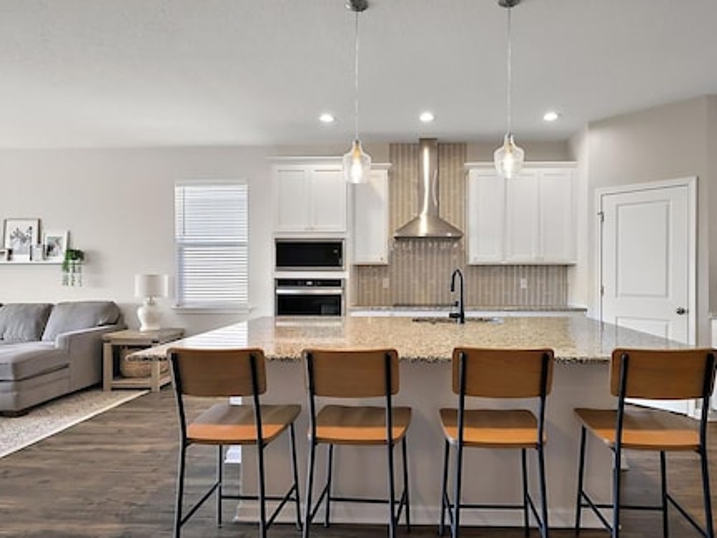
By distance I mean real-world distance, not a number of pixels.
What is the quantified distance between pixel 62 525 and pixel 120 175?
14.7ft

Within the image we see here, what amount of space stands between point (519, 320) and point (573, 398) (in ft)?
3.42

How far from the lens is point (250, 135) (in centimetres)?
541

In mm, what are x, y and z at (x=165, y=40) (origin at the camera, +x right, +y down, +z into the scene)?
(-1224, -1466, 3191)

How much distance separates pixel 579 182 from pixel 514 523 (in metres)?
3.77

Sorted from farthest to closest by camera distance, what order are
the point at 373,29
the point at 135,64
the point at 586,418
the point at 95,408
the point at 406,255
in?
the point at 406,255 → the point at 95,408 → the point at 135,64 → the point at 373,29 → the point at 586,418

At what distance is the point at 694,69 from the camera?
3.30m

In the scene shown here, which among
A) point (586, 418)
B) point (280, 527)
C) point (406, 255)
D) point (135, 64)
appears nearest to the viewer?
point (586, 418)

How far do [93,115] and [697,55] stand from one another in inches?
202

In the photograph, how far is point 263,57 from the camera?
11.1 feet

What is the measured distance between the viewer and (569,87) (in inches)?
147

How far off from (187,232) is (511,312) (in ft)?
12.8

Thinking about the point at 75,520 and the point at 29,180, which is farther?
the point at 29,180

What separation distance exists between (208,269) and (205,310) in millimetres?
503

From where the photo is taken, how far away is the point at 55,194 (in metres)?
6.12

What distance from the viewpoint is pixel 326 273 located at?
16.8 feet

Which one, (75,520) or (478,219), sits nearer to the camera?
(75,520)

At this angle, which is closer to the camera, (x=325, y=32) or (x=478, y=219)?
(x=325, y=32)

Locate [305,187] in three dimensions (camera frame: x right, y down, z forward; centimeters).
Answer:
(-55, -88, 523)

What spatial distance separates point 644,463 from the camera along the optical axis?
116 inches

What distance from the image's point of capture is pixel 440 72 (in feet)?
11.6

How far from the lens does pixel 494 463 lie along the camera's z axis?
7.57 ft

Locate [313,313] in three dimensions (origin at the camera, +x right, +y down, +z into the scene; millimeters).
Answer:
(-450, 473, 5075)
